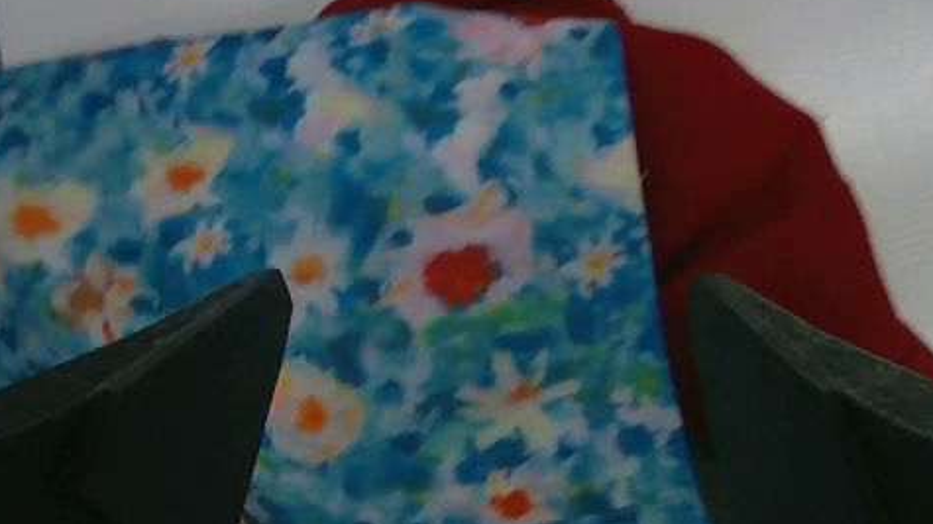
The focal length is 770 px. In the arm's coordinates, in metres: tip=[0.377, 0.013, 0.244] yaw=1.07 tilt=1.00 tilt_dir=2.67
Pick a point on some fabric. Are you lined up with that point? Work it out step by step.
Fabric: at (749, 199)
Going straight down, the gripper lands at: (513, 283)
Error right in the image: about 0.080 m
Error up in the image: about 0.028 m
Image right, in the arm's axes = (cos(yaw), sin(yaw)) = (cos(1.07), sin(1.07)) = (0.480, 0.877)
Image up, in the arm's axes = (-sin(yaw), cos(yaw)) = (-0.877, 0.480)
Move = error right * image right + error up * image up = 0.080 * (0.480, 0.877) + 0.028 * (-0.877, 0.480) = (0.014, 0.084) m
Goal = tip + move = (0.377, 0.013) + (0.014, 0.084) = (0.391, 0.097) m
Distance to move = sqrt(0.014^2 + 0.084^2) = 0.085 m
Lined up (within 0.02 m)? 0.085 >= 0.02, so no
